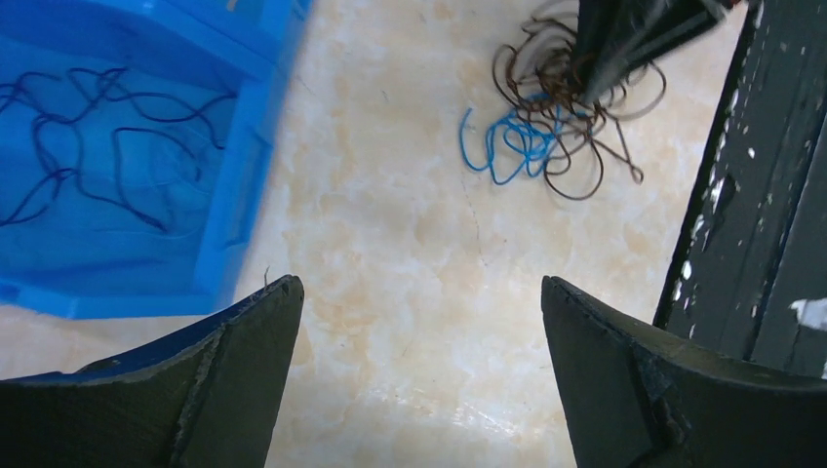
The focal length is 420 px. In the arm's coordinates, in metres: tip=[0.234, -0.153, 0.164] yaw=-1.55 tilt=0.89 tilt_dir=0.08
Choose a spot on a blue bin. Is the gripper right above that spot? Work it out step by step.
Blue bin: pixel (141, 99)
Where the gripper would land: (435, 265)
Offset right in the image ≈ -0.207 m
Offset up in the image ≈ 0.114 m
Image right, in the arm's axes = (cos(yaw), sin(yaw)) = (cos(-1.55), sin(-1.55)) = (0.021, -1.000)
Image up, in the arm's axes = (-sin(yaw), cos(yaw)) = (1.000, 0.021)
Move = offset right × image right + offset up × image up = -0.207 × (0.021, -1.000) + 0.114 × (1.000, 0.021) = (0.110, 0.209) m
Goal = tip + move = (0.234, -0.153) + (0.110, 0.209) = (0.344, 0.056) m
Distance to move = √(0.110² + 0.209²) = 0.236 m
Lined up (within 0.02 m)? 0.236 ≥ 0.02, so no
